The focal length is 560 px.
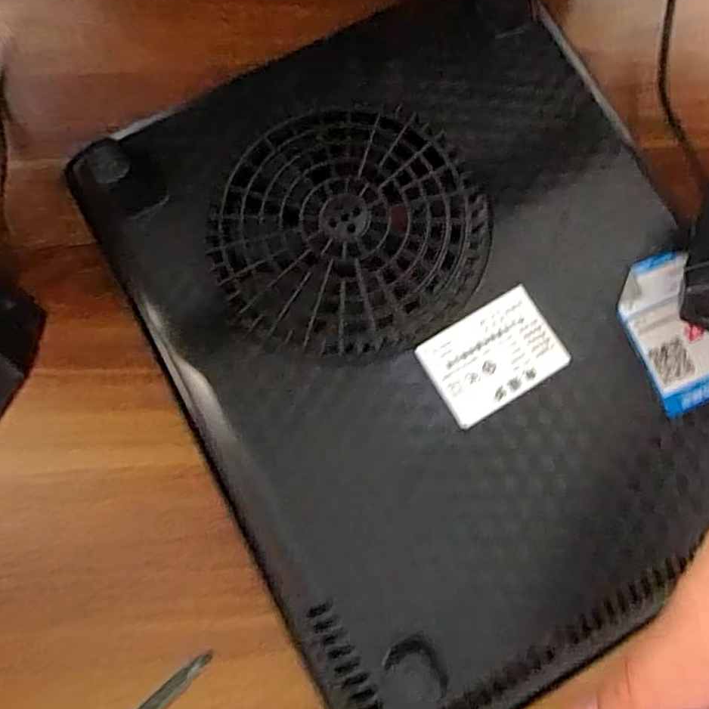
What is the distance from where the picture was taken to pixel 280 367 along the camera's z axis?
0.813ft

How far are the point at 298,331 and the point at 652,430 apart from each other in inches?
6.99

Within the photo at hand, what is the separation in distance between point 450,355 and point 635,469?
0.113 m

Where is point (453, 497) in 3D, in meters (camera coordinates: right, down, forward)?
(0.051, 0.071, 0.273)

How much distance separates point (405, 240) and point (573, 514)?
15.5 cm

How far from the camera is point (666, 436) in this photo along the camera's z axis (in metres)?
0.253

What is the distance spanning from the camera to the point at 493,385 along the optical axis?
23.2 cm

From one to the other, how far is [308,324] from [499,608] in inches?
6.19

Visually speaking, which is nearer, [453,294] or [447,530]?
[453,294]

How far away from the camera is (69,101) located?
347 millimetres

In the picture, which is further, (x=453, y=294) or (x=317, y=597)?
(x=317, y=597)

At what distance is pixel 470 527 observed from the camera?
10.56 inches

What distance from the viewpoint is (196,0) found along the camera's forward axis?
341 millimetres

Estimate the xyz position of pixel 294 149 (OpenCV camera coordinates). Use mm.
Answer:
(-25, -94, 261)

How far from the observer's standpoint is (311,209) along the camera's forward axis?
0.256m

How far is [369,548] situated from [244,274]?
141 mm

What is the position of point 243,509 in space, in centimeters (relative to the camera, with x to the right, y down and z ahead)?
(-4.9, 7.2, 27.6)

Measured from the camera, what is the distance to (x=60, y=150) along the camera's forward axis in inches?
13.61

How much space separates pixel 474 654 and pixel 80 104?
0.358m

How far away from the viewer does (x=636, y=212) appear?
23.3 cm
